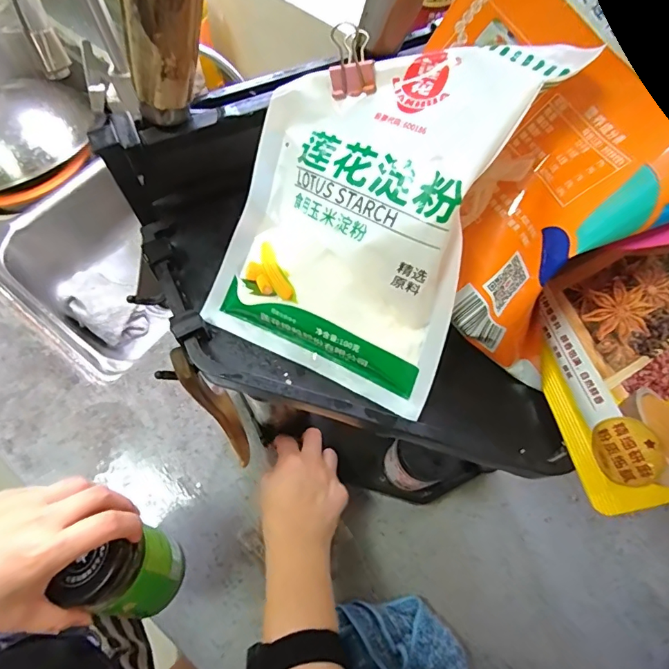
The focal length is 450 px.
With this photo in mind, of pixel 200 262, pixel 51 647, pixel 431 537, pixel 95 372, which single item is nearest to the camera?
pixel 200 262

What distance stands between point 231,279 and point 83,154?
74.2 centimetres

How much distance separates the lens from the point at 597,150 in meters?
0.177

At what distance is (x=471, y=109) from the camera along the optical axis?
174 mm

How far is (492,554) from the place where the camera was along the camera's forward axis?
499 millimetres

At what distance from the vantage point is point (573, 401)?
0.687 ft

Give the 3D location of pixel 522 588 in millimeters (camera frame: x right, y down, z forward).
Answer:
(203, 274, 488)

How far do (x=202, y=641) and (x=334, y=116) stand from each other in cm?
49.6

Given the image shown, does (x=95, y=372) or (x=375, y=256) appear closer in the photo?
(x=375, y=256)

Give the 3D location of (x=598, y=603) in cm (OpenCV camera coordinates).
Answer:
(28.2, 28.8, 48.4)

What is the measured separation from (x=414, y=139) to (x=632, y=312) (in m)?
0.117

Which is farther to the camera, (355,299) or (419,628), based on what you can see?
(419,628)

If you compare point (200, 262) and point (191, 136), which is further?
point (200, 262)

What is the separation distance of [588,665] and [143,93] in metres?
0.618

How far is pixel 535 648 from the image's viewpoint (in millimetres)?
468

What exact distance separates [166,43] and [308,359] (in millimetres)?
148

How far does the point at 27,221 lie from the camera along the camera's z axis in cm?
72.8

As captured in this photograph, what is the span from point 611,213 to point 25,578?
365 millimetres

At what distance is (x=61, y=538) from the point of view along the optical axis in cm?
29.2

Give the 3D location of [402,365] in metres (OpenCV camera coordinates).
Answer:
(0.033, 0.015, 0.218)

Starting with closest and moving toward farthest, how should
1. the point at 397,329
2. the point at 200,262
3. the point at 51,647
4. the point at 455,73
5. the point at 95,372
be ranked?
the point at 455,73 → the point at 397,329 → the point at 200,262 → the point at 51,647 → the point at 95,372

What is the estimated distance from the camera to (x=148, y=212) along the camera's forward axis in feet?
0.845

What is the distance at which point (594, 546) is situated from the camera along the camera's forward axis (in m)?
0.503
